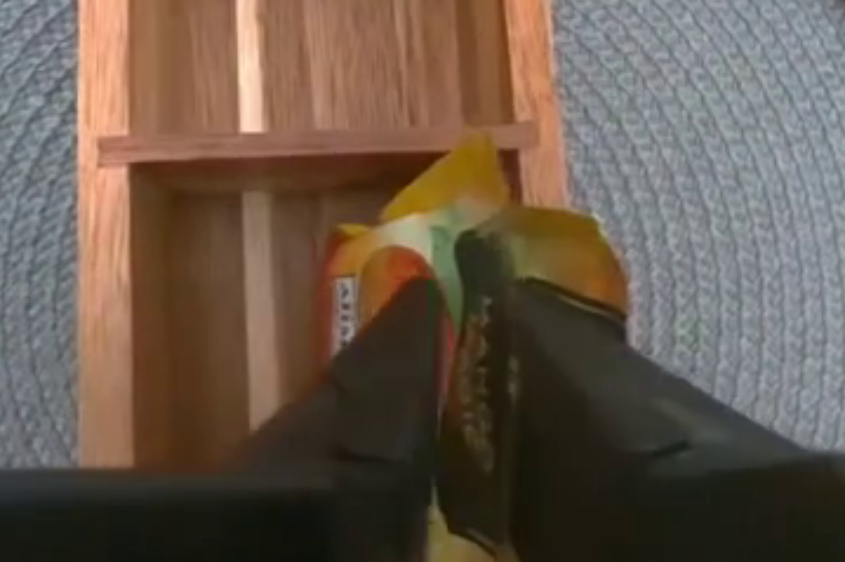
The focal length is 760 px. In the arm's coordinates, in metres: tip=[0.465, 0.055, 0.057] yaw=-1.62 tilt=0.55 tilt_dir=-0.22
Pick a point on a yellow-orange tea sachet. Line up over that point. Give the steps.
Yellow-orange tea sachet: at (457, 226)
Going straight down, the gripper lands at: (421, 316)
Error right in the image ≈ -0.003 m
Error up in the image ≈ 0.012 m
Image right, in the arm's axes = (cos(yaw), sin(yaw)) = (cos(-1.62), sin(-1.62)) = (-0.049, -0.999)
Image up, in the arm's axes = (-sin(yaw), cos(yaw)) = (0.999, -0.049)
Move = error right * image right + error up * image up = -0.003 * (-0.049, -0.999) + 0.012 * (0.999, -0.049) = (0.012, 0.002) m
Goal = tip + move = (0.465, 0.055) + (0.012, 0.002) = (0.477, 0.057) m
Length of the move = sqrt(0.012^2 + 0.002^2) = 0.012 m
Lined up to begin with (within 0.02 m)? 0.012 < 0.02, so yes
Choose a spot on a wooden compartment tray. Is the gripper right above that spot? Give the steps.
Wooden compartment tray: at (116, 36)
Going straight down, the gripper lands at: (421, 316)
Error right in the image ≈ -0.056 m
Error up in the image ≈ 0.044 m
Image right, in the arm's axes = (cos(yaw), sin(yaw)) = (cos(-1.62), sin(-1.62)) = (-0.049, -0.999)
Image up, in the arm's axes = (-sin(yaw), cos(yaw)) = (0.999, -0.049)
Move = error right * image right + error up * image up = -0.056 * (-0.049, -0.999) + 0.044 * (0.999, -0.049) = (0.047, 0.054) m
Goal = tip + move = (0.465, 0.055) + (0.047, 0.054) = (0.512, 0.109) m
Length of the move = sqrt(0.047^2 + 0.054^2) = 0.072 m
Lined up (within 0.02 m)? 0.072 >= 0.02, so no
